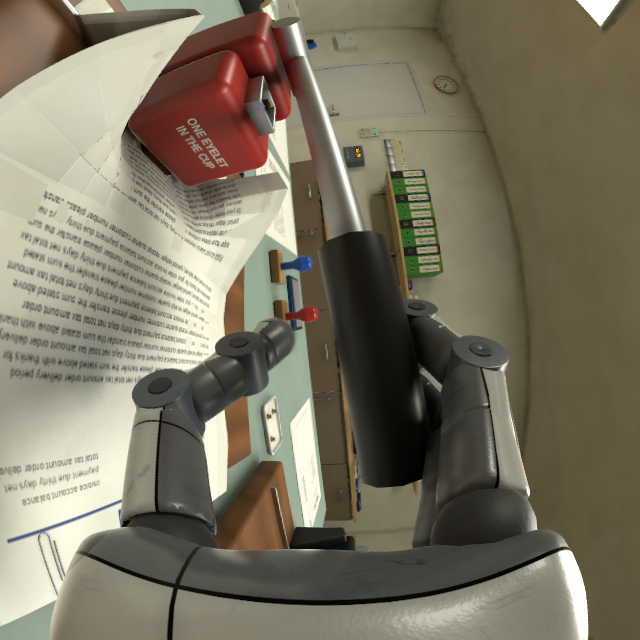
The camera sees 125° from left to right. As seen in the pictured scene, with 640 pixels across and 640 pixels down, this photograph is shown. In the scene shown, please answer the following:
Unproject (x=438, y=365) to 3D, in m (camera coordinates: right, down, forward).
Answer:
(0.035, 0.013, 0.081)

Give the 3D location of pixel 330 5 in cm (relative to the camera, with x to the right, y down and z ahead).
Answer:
(13.0, -390.4, 212.0)

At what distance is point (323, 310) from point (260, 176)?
6.234 feet

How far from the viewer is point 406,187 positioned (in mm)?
2256

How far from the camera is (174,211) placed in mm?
137

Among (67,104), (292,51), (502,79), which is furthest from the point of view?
(502,79)

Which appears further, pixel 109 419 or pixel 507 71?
pixel 507 71

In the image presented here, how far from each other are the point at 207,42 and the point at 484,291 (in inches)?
112.92

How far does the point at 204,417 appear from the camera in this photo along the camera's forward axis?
8.5 centimetres

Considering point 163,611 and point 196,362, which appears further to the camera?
point 196,362

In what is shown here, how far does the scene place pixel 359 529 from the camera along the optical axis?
267.2cm

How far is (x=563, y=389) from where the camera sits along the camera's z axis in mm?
1792

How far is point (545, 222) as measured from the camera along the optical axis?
184.4 centimetres

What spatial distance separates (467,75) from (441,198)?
5.885 ft

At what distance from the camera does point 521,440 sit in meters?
2.418

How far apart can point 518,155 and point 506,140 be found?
26.0cm

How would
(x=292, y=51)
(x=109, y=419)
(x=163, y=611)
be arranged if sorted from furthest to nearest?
(x=292, y=51), (x=109, y=419), (x=163, y=611)

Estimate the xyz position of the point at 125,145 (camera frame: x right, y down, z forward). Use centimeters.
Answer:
(-9.7, -8.7, 10.6)

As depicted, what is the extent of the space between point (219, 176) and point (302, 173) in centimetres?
220.2

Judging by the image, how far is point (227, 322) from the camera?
24.3 cm

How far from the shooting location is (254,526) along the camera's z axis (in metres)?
0.227

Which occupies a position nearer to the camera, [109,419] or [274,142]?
[109,419]

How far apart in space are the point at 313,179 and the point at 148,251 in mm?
2224
